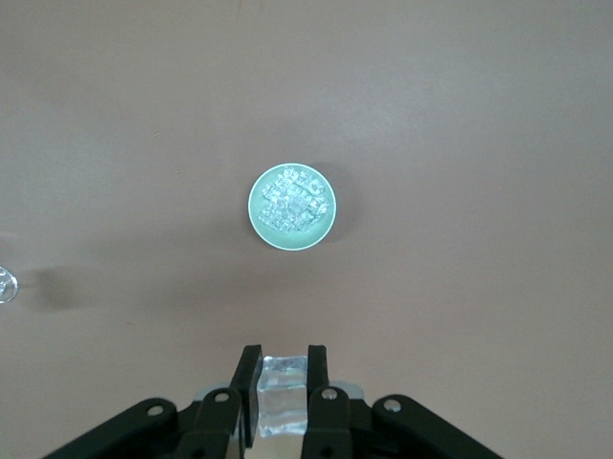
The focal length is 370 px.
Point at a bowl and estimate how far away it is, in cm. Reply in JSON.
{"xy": [260, 224], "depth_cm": 60.0}
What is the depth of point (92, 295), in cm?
67.0
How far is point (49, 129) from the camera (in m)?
0.617
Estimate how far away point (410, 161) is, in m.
0.604
